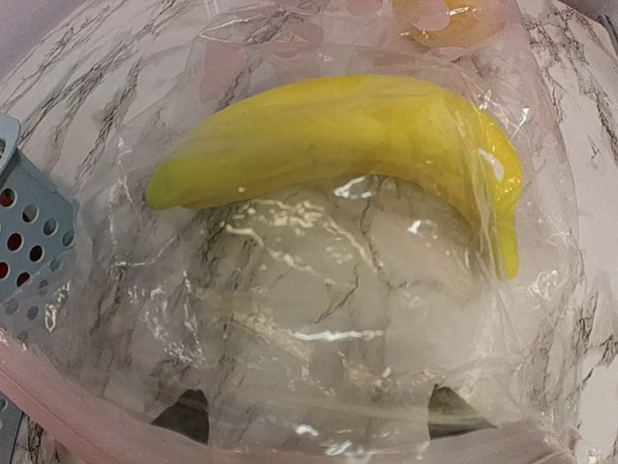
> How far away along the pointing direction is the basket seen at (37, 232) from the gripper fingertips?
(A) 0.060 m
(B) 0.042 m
(B) 0.042 m
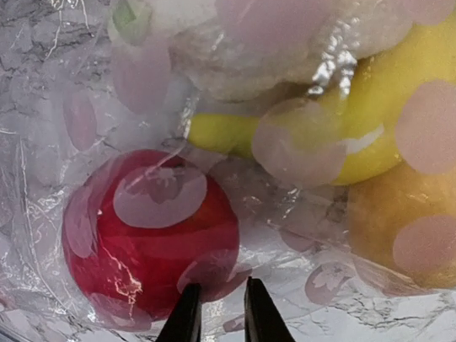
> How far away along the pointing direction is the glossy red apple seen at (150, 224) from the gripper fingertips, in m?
0.006 m
